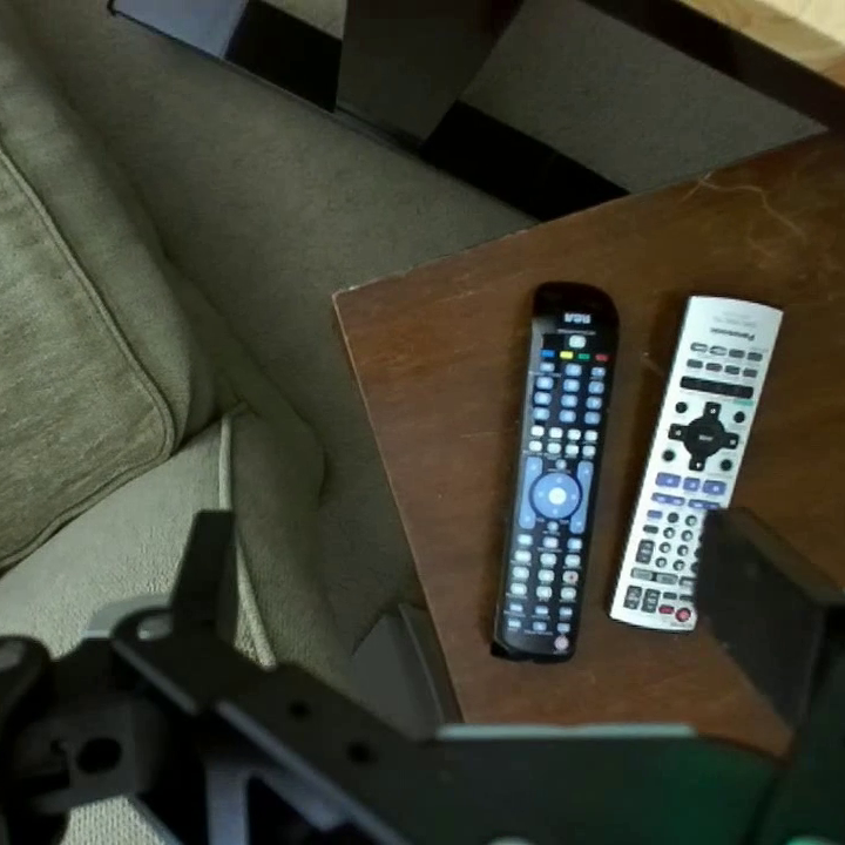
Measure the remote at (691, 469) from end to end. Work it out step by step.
Real size ~ 19.3 cm
Edges: (650, 628), (737, 299)
Size in pixels = sqrt((737 - 650)**2 + (628 - 299)**2) = 340 px
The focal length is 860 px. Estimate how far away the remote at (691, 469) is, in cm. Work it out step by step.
Depth = focal length * real size / size in pixels = 860 * 19.3 / 340 = 48.8 cm
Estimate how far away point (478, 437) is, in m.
0.505
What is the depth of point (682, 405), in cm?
47.6
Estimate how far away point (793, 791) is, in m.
0.076
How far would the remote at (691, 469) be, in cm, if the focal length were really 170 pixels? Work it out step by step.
Depth = focal length * real size / size in pixels = 170 * 19.3 / 340 = 9.7 cm
